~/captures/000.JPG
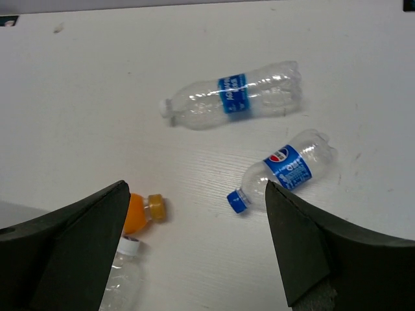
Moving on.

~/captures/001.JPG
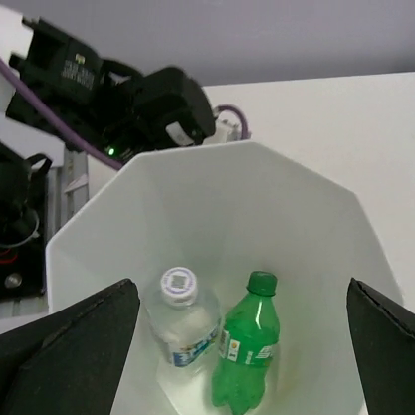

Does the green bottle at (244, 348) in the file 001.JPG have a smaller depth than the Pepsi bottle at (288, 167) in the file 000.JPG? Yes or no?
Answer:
no
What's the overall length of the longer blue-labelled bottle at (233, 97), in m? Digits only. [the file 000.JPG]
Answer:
0.221
